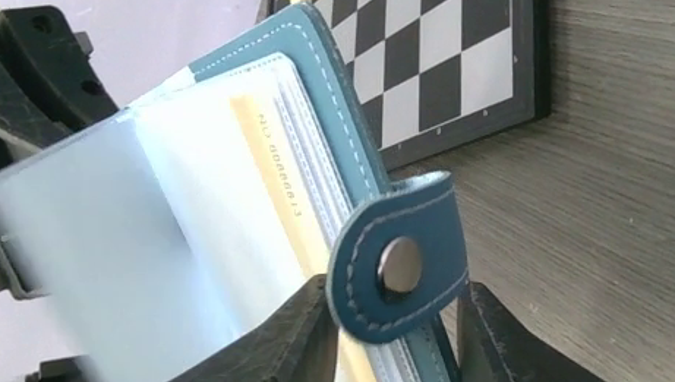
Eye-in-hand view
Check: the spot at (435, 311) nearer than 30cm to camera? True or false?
true
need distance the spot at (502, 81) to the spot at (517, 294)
About 102mm apart.
